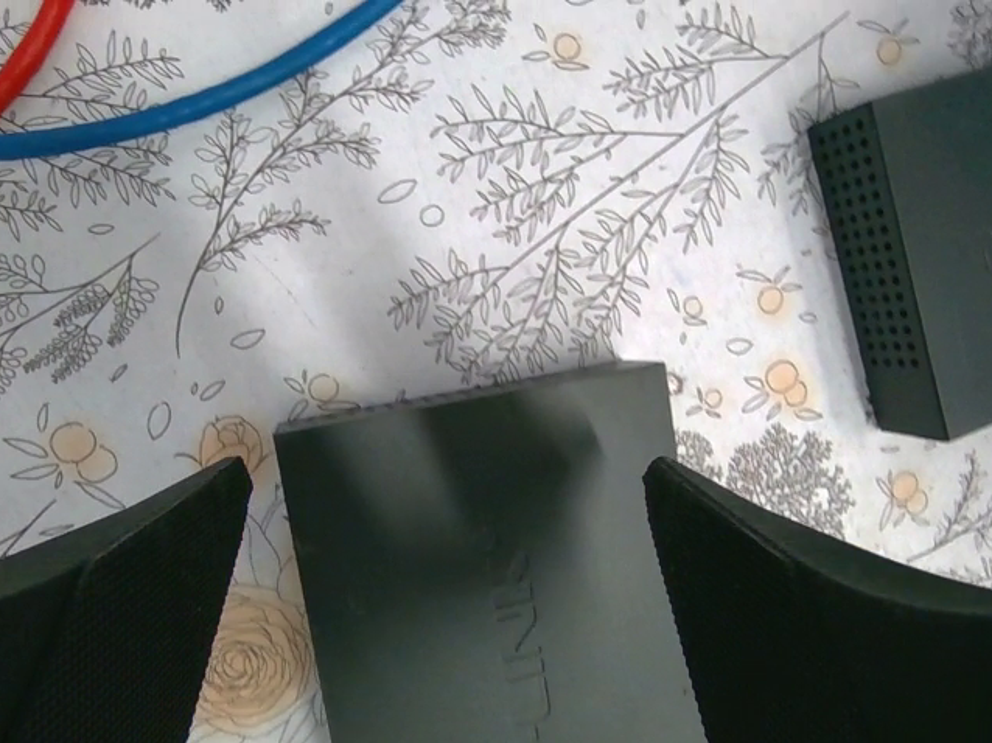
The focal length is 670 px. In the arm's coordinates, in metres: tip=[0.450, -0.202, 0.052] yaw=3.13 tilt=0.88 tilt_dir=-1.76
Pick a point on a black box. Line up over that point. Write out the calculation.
Black box: at (966, 167)
Going straight down, the gripper lands at: (439, 457)
Gap right in the image ~ 0.150 m
Gap up in the image ~ 0.079 m
Image right, in the arm's axes = (cos(yaw), sin(yaw)) = (cos(3.13), sin(3.13)) = (-1.000, 0.012)
Image up, in the arm's axes = (-sin(yaw), cos(yaw)) = (-0.012, -1.000)
Move = gap right * image right + gap up * image up = 0.150 * (-1.000, 0.012) + 0.079 * (-0.012, -1.000) = (-0.151, -0.077) m
Goal = tip + move = (0.450, -0.202) + (-0.151, -0.077) = (0.299, -0.279) m
Distance to move = sqrt((-0.151)**2 + (-0.077)**2) = 0.169 m
Lined up already (within 0.02 m)? 0.169 >= 0.02, so no
